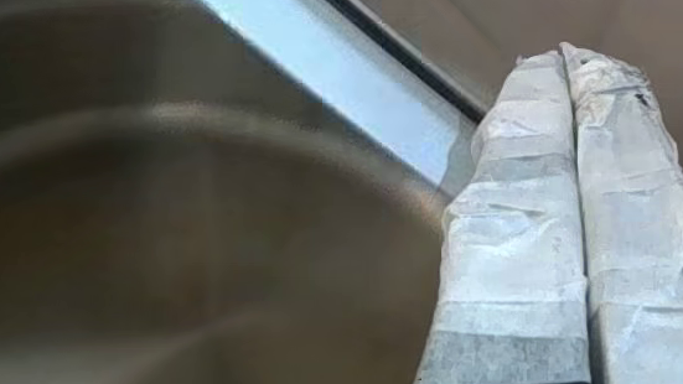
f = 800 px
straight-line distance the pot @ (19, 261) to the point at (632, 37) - 336 mm
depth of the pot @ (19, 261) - 393 mm
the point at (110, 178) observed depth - 425 mm
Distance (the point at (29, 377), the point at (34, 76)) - 139 mm
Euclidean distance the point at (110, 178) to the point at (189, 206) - 41 mm
